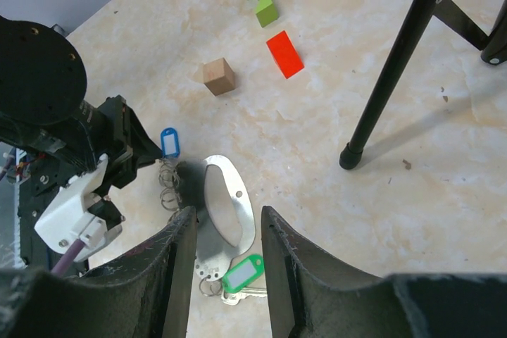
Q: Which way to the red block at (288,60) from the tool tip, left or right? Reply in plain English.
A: The red block at (288,60) is positioned to the gripper's right.
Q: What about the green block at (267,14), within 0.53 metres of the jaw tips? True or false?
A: true
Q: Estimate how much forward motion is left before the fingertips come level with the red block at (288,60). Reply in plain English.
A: In the gripper's forward direction, the gap from the tips to the red block at (288,60) measures 9.8 inches.
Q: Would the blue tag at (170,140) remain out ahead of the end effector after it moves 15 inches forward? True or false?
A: false
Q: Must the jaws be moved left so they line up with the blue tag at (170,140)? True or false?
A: true
